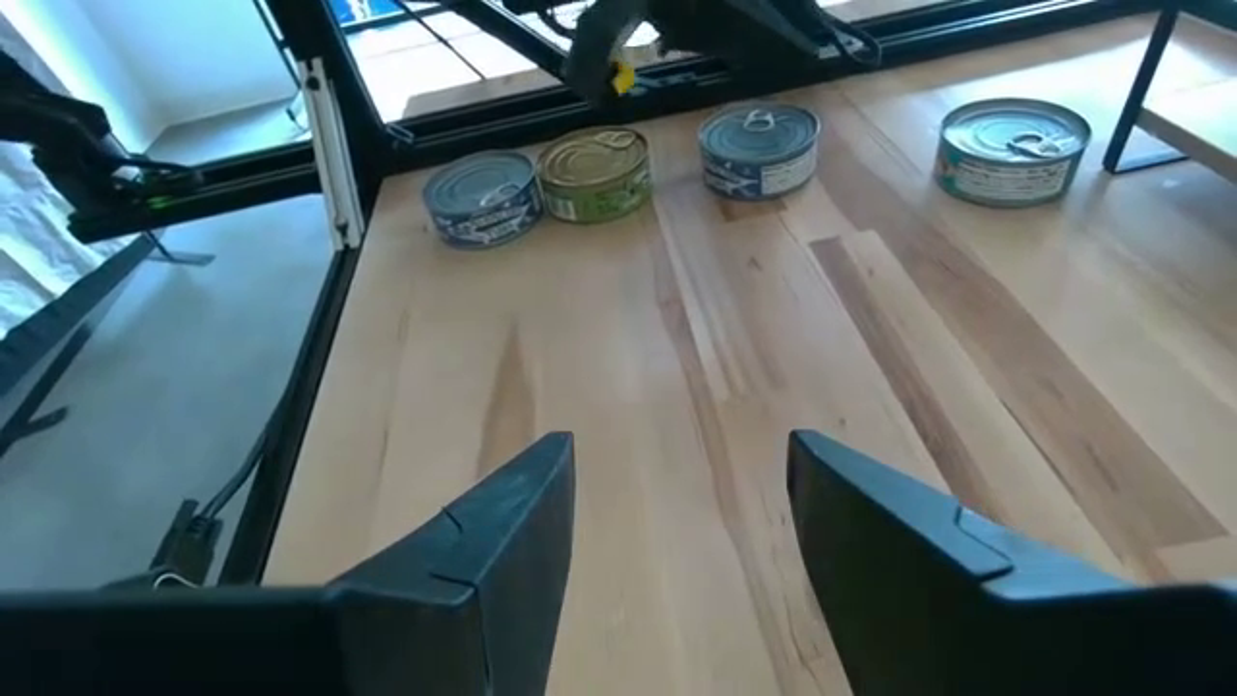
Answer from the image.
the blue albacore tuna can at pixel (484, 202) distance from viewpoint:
44.1cm
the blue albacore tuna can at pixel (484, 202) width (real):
7.5cm
